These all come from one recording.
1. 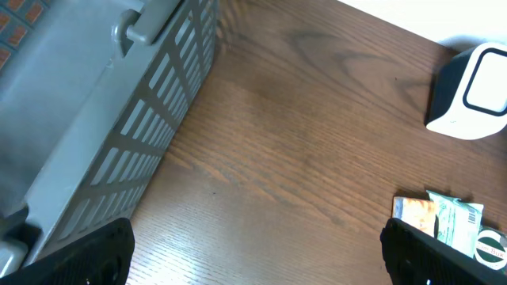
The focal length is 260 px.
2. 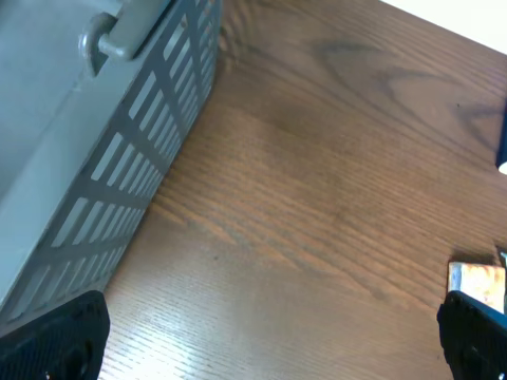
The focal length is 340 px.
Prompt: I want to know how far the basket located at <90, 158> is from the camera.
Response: 16.3cm or so.

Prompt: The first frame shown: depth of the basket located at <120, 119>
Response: Estimated at 14.9cm.

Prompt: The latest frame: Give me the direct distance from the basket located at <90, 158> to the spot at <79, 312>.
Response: That's roughly 9.4cm.

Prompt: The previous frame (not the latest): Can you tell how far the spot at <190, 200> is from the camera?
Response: About 36.8cm from the camera.

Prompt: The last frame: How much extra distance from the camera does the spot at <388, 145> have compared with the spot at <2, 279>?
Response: The spot at <388, 145> is 25.0cm farther back.

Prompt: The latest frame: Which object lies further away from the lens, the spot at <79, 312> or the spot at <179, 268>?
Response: It's the spot at <179, 268>.

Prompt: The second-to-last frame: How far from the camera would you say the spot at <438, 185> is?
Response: Around 40.7cm.

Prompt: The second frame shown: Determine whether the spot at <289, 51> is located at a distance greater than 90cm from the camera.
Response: No.

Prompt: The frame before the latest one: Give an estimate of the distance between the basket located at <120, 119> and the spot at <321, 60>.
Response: It's about 34.9cm.

